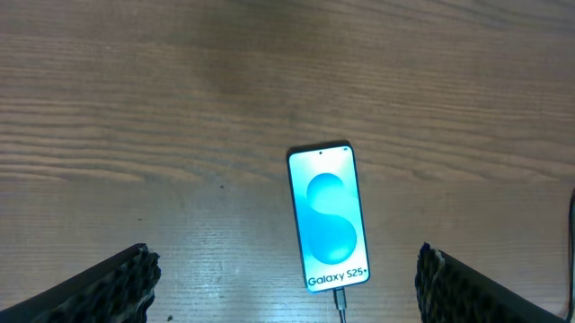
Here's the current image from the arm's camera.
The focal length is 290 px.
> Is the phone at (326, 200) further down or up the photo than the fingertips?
The phone at (326, 200) is further up in the photo.
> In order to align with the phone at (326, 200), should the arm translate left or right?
It's right for the phone at (326, 200).
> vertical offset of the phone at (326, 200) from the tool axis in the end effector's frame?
Shift 106 millimetres down.
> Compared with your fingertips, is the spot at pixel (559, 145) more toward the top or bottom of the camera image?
The spot at pixel (559, 145) is nearer the top of the camera image than the fingertips.
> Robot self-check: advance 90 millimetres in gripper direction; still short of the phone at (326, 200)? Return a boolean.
True
